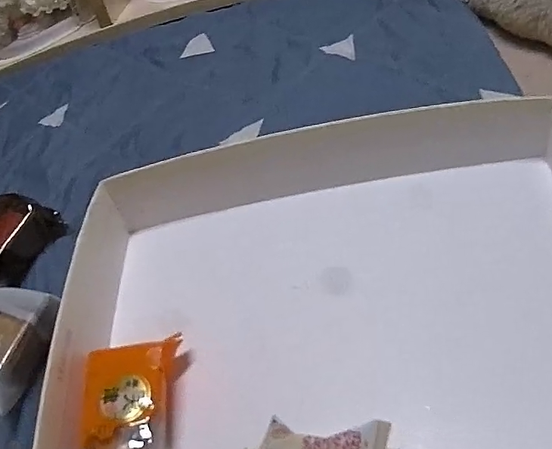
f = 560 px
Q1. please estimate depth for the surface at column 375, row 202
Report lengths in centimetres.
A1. 37.3 cm.

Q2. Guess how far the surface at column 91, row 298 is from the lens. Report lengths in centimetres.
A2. 34.1 cm.

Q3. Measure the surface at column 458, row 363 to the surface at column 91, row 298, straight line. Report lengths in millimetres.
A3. 224 mm.

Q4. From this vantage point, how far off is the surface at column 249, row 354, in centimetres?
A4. 31.1 cm.

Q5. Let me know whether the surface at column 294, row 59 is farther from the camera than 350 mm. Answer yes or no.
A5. Yes.

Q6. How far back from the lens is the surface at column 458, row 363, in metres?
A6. 0.275 m.

